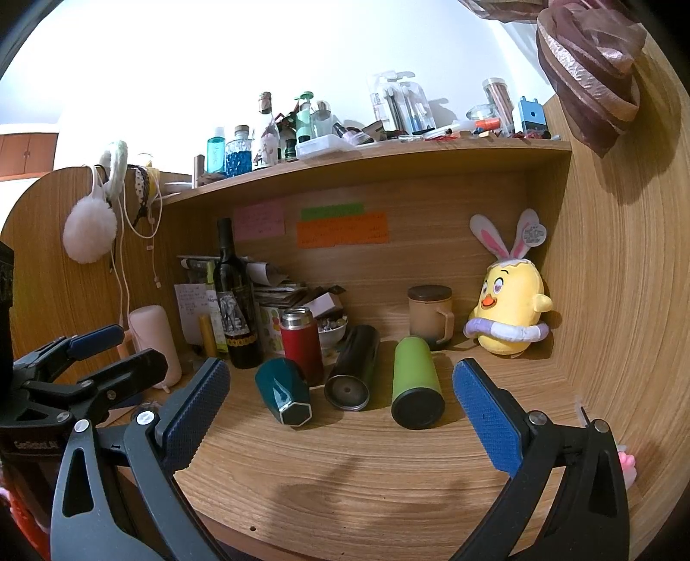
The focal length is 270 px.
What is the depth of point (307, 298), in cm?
55.5
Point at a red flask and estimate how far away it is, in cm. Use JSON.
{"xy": [302, 341], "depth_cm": 40.7}
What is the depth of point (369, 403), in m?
0.366
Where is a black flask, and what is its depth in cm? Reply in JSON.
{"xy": [354, 367], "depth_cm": 36.5}
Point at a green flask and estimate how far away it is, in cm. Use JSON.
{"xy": [415, 382], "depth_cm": 29.8}
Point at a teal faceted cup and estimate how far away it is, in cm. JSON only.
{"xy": [283, 393], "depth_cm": 31.9}
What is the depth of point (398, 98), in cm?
43.9
